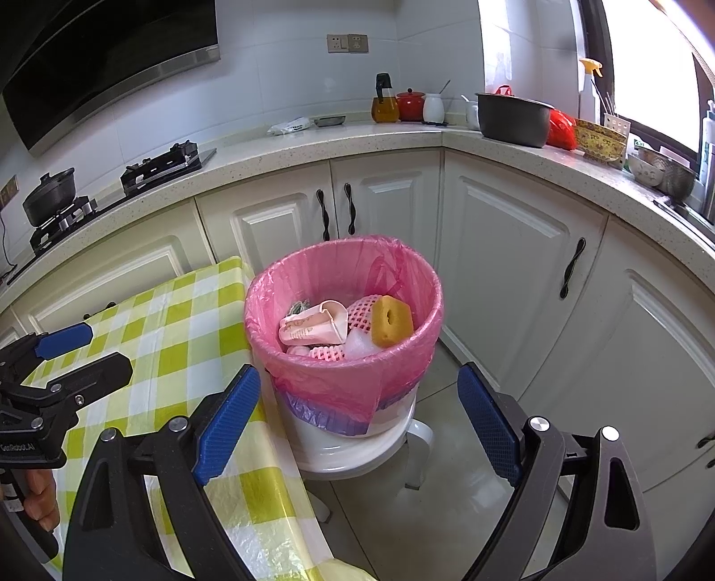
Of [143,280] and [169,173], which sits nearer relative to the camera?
[143,280]

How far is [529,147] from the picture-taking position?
1.415 ft

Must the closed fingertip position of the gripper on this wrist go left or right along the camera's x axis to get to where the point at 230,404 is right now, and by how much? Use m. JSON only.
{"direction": "left", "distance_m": 0.048}

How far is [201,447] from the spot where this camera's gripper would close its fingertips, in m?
0.08

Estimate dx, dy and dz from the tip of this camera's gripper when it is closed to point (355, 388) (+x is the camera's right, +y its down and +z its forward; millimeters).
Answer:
(-5, 51, 119)

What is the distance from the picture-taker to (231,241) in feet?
1.80

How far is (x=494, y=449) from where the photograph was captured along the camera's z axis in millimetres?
76

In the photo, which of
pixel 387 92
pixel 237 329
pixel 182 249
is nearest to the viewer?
pixel 237 329

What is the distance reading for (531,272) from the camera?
0.50 m

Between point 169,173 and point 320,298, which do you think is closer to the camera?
point 320,298

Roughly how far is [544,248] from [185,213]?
0.72m

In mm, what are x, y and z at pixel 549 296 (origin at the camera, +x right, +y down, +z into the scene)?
(388, 3, 465)

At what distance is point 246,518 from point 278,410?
0.16 metres

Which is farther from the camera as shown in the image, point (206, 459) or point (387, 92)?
point (387, 92)

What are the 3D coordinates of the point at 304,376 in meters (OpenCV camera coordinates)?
(-0.052, 0.076, 0.250)

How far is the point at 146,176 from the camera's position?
20.75 inches

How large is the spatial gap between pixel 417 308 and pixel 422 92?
0.96 m

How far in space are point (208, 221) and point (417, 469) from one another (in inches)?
28.23

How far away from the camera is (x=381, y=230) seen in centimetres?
69.6

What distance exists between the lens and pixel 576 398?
42.8 centimetres

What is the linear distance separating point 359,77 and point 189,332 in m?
1.12

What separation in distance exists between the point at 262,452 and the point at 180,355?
0.21 m

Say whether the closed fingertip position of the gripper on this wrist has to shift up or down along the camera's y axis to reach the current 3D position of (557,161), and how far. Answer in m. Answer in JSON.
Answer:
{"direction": "up", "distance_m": 0.264}

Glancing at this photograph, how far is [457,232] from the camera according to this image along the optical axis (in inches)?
27.46

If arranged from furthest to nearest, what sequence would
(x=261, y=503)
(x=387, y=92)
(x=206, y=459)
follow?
(x=387, y=92)
(x=261, y=503)
(x=206, y=459)

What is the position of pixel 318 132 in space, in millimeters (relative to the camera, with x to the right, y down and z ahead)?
(-119, -474, 695)

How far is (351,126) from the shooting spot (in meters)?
0.73
